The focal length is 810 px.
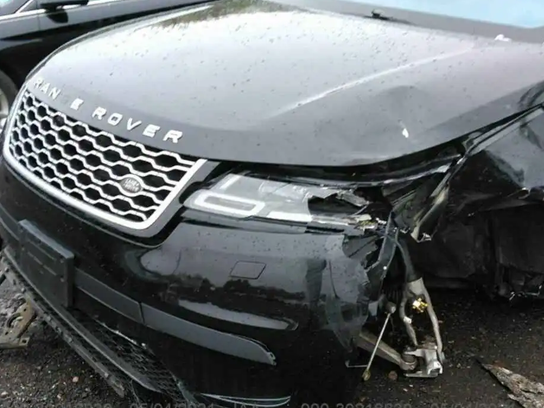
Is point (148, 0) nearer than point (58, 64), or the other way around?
point (58, 64)

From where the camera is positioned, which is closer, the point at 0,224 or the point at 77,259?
the point at 77,259

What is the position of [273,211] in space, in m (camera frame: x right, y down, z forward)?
(0.00, 0.02, 2.21)

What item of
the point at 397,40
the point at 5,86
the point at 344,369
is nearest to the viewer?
the point at 344,369

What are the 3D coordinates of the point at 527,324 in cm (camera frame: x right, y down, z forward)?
(107, 51, 339)

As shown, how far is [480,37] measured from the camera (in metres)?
2.89

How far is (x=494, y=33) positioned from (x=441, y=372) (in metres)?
1.26

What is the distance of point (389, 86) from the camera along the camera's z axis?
2453 mm

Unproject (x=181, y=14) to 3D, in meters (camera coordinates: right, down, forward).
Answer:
(-0.39, -0.82, 3.52)

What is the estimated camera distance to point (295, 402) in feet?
7.56

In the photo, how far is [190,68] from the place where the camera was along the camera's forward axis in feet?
8.77

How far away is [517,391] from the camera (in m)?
2.94

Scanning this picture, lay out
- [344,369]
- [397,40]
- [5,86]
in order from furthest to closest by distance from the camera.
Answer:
[5,86] > [397,40] > [344,369]

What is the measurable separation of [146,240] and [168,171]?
0.68ft

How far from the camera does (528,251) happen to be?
117 inches

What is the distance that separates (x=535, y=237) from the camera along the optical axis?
9.64 ft

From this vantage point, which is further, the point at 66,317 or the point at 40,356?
the point at 40,356

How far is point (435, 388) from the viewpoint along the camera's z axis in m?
2.96

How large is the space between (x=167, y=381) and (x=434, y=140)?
107 cm

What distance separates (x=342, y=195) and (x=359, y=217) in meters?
0.08

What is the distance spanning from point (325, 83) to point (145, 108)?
21.9 inches

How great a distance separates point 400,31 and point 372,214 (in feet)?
3.23

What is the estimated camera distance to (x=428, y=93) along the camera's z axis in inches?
96.9
